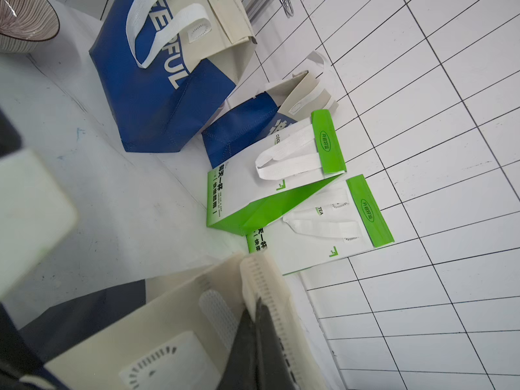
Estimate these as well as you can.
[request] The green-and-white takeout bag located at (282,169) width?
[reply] 13.2 cm
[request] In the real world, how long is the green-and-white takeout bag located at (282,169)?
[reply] 26.6 cm
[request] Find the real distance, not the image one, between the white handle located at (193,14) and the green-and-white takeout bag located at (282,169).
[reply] 21.3 cm
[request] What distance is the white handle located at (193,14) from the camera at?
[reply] 26.1 cm
